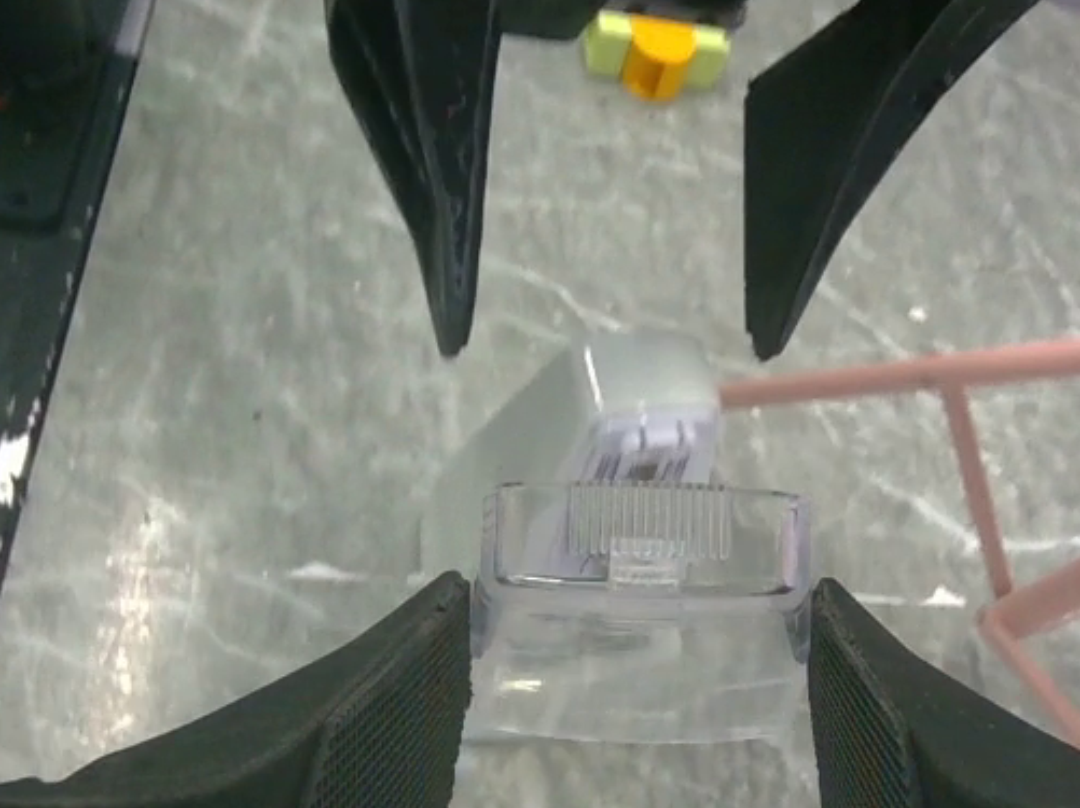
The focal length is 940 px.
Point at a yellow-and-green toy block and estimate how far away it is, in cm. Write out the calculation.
Location: (660, 57)
Endpoints: (583, 47), (723, 71)
Size in pixels = √((723 - 583)² + (71 - 47)²) = 142 px
Physical size ≈ 8.7 cm
Depth = focal length × physical size / size in pixels = 940 × 8.7 / 142 = 57.6 cm
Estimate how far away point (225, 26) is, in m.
0.50
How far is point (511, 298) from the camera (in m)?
0.48
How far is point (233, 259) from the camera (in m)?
0.44
